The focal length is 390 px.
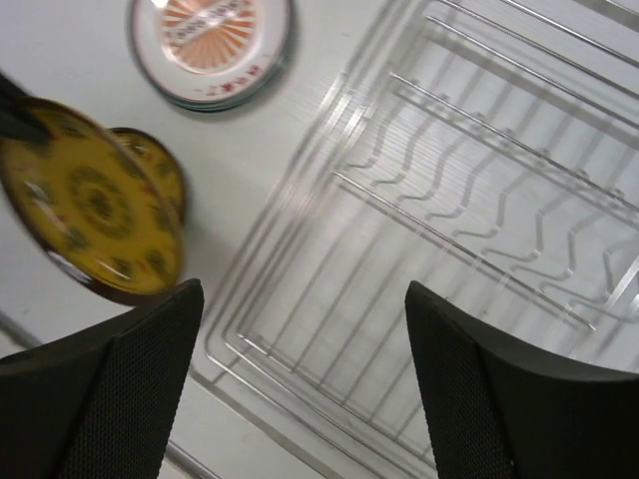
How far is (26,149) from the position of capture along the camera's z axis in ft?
0.792

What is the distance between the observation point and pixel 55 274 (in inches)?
18.40

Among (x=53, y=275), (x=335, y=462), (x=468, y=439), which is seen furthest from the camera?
(x=53, y=275)

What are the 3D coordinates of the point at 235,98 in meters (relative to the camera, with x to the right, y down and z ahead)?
(-0.087, -0.151, 0.398)

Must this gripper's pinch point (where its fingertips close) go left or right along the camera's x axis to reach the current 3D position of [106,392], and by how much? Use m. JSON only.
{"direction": "left", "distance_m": 0.039}

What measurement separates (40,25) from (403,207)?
47.8cm

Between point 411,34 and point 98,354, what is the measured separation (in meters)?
0.412

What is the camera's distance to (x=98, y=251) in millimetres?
280

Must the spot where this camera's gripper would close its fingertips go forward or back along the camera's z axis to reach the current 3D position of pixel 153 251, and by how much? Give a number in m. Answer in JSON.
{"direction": "forward", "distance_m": 0.107}

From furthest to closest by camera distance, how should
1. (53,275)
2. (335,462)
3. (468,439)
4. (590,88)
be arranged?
(53,275) → (335,462) → (590,88) → (468,439)

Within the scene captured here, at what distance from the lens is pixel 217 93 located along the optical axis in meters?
0.404

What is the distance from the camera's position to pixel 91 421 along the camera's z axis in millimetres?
76

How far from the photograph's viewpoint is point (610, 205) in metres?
0.362

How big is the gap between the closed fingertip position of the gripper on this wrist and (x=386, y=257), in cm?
26.0

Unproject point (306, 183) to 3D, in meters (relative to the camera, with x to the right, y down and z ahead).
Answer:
(-0.015, -0.066, 0.412)

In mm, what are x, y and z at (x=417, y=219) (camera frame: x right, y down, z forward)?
(98, -27, 392)

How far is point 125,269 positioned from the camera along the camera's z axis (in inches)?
10.89

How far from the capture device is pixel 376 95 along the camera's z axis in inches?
15.63

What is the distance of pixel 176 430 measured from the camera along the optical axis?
44.6 centimetres

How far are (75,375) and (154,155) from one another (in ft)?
1.290

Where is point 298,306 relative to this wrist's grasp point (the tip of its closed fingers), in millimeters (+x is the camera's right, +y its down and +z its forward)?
(-17, 49, 267)

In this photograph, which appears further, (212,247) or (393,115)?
(212,247)

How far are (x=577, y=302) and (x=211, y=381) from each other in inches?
15.21

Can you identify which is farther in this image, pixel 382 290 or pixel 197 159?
pixel 197 159

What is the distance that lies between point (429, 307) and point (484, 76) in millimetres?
345

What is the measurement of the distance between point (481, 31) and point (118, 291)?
0.401 meters

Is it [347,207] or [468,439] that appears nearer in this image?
[468,439]
